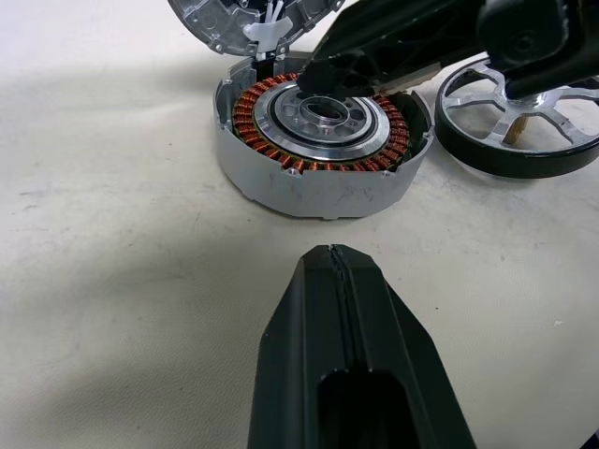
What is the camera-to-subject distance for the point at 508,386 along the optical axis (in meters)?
0.12

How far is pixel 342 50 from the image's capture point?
0.408 ft

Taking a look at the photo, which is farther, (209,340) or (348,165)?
(348,165)

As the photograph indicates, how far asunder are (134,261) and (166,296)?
19mm

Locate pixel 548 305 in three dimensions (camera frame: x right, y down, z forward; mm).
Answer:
(95, 31, 138)

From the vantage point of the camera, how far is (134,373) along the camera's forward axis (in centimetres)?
10.6

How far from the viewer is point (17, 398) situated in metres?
0.10

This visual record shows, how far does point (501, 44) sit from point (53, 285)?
14.4 cm

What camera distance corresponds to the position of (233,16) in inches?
6.10

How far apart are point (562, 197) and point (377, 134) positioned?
0.335ft

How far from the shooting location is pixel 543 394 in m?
0.12

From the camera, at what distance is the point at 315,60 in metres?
0.13

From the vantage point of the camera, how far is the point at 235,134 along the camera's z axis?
15.1 cm

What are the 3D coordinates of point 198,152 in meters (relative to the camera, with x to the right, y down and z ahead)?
(-0.046, -0.033, 0.171)

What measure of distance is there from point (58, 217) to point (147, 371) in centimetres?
7.3

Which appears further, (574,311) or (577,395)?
(574,311)

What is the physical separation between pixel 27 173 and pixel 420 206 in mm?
168

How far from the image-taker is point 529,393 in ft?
0.38

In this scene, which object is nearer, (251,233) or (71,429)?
(71,429)

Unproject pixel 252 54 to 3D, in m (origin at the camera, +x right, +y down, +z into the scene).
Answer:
(-0.022, -0.079, 0.171)

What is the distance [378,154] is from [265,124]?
4.8 centimetres

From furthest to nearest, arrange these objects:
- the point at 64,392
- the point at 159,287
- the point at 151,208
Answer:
the point at 151,208
the point at 159,287
the point at 64,392

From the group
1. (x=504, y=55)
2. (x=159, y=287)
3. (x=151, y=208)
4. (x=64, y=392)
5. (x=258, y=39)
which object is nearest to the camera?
(x=504, y=55)
